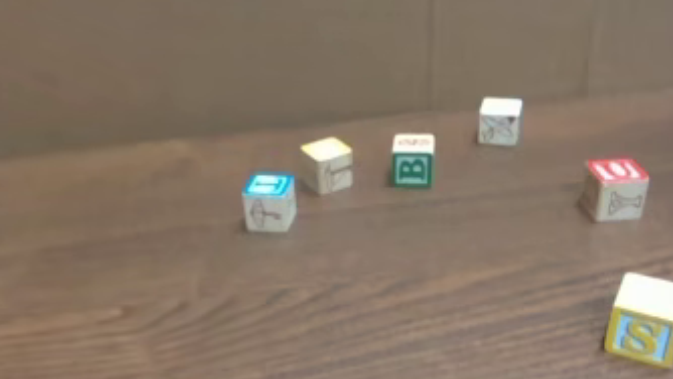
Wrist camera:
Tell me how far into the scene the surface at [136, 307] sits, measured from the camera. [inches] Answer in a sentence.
Relative to the camera, the surface at [136, 307] sits at a depth of 15.4 inches.
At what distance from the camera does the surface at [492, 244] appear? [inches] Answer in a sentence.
The surface at [492, 244] has a depth from the camera of 17.2 inches.
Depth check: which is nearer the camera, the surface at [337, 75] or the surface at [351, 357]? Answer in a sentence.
Weighing the surface at [337, 75] against the surface at [351, 357] for camera distance, the nearer is the surface at [351, 357].
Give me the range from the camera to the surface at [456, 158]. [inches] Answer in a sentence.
Along the camera's viewing axis, the surface at [456, 158] is 21.6 inches out.
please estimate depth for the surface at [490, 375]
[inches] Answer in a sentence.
In camera coordinates, the surface at [490, 375] has a depth of 13.0 inches.
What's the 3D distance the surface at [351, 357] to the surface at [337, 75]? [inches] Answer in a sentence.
Taking depth into account, the surface at [351, 357] and the surface at [337, 75] are 13.4 inches apart.
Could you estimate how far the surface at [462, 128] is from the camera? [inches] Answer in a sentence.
The camera sees the surface at [462, 128] at a depth of 23.7 inches.
